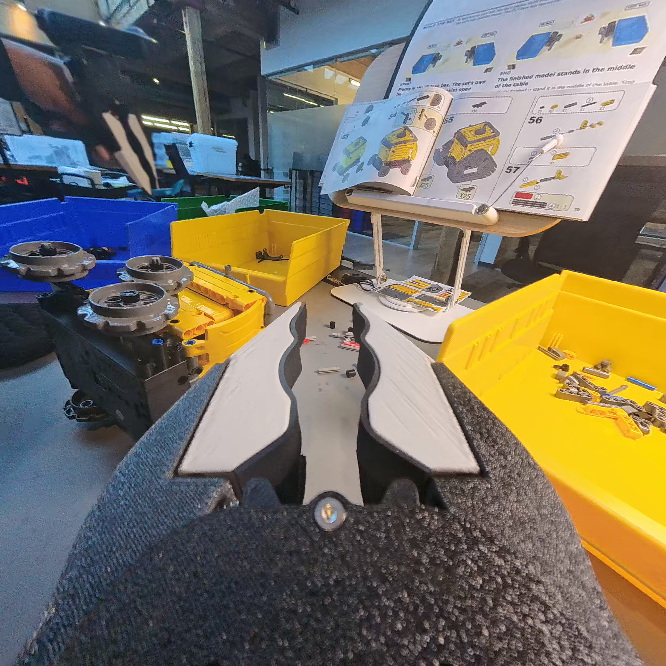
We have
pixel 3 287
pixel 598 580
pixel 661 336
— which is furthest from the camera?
pixel 3 287

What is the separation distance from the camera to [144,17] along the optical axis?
459.8 cm

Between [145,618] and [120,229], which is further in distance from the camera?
[120,229]

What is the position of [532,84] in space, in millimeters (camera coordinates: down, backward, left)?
(-271, -305, -218)

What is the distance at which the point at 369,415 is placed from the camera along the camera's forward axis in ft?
0.250

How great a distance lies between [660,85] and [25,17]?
25.719 feet

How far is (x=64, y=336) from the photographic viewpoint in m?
0.166

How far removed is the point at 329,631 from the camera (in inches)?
1.54

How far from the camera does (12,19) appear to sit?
167.99 inches

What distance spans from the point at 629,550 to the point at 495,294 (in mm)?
2932

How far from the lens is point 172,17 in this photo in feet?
14.805

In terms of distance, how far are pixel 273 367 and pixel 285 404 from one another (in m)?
0.017

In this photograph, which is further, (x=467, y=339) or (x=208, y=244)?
(x=208, y=244)

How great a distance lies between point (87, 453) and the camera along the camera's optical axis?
19.8 centimetres

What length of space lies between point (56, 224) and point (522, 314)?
2.593ft

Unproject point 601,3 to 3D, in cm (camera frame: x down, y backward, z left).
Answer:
(-32.6, -27.7, -26.6)

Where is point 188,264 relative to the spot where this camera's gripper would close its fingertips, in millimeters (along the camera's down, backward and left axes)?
(-42, -77, 119)

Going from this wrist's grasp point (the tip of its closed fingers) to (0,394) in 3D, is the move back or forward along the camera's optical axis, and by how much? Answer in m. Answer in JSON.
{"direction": "forward", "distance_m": 0.085}

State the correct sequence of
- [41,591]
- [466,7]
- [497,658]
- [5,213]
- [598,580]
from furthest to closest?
[5,213] → [466,7] → [598,580] → [41,591] → [497,658]

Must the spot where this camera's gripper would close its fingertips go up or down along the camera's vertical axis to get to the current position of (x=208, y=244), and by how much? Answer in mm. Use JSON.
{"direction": "up", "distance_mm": 146}

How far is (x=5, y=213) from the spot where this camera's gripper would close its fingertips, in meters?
0.611

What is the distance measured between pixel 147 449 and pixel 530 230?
0.371 meters

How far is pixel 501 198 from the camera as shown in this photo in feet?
1.006

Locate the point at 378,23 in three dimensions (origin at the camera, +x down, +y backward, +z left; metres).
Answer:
(-3.988, -3.595, -0.582)

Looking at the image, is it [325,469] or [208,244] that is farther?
[208,244]

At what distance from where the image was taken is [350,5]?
377.6 centimetres

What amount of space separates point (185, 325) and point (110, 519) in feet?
0.428
